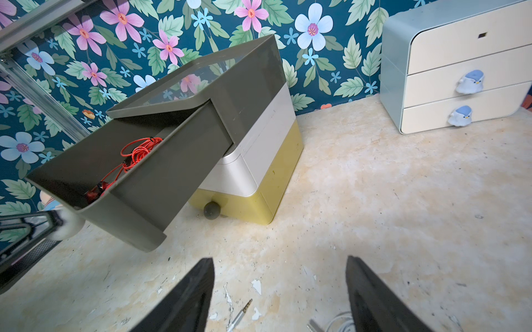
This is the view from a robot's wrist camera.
<question>Give the lateral move that would center the gripper on the drawer seen at (x=449, y=44). Give it in inches. Reply in plain English.</question>
<answer>9.6 in to the right, more or less.</answer>
<question>Give the lateral move that would center the gripper on the yellow bottom tier. Give it in inches. Reply in plain English.</question>
<answer>1.2 in to the left, more or less.</answer>
<question>Determine the axial distance between the fingertips and the drawer seen at (x=449, y=44). Give it in inches. Reply in plain English.</question>
<answer>The drawer seen at (x=449, y=44) is 9.6 in ahead.</answer>
<question>Would moving the gripper 3.3 in in its pointing direction leave it still before the yellow bottom tier? (yes/no)</question>
<answer>yes</answer>
